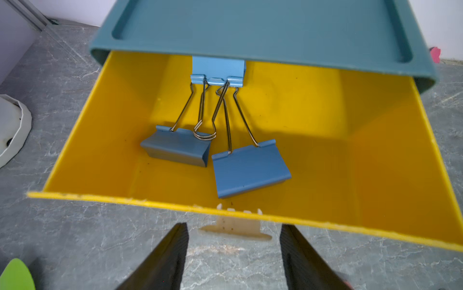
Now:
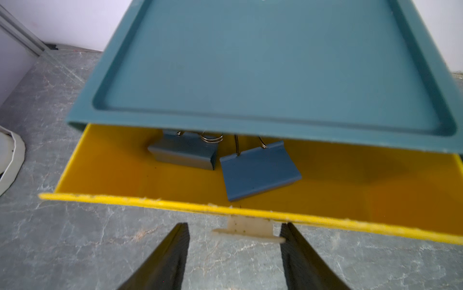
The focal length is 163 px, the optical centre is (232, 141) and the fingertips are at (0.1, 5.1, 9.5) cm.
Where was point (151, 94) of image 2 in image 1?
[161, 30]
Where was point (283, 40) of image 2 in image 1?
out of view
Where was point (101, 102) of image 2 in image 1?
[119, 34]
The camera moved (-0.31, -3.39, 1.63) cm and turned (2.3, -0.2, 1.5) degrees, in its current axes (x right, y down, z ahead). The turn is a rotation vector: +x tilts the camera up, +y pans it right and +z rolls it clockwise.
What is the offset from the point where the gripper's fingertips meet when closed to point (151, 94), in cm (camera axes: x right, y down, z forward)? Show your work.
In image 1: (161, 30)
Lens distortion: small, but non-square pixels can throw off triangulation
Depth by eye ~ 8.0 cm
Right of the camera ~ -4.0 cm
Down from the camera ~ -2.1 cm
Offset = (right, down, depth) - fingertips = (-4.0, -2.1, 8.0) - (0.1, 5.1, 9.5) = (-4.1, -7.2, -1.5) cm
Would the fingertips close on that exact spot? no
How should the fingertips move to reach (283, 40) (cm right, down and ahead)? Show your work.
In image 1: out of view, so can't triangulate
Depth by eye ~ 9.3 cm
Right of the camera ~ 2.9 cm
Down from the camera ~ -5.4 cm
Offset = (right, down, depth) - fingertips = (2.9, -5.4, 9.3) - (0.1, 5.1, 9.5) = (2.8, -10.5, -0.2) cm
Would the fingertips close on that exact spot? no
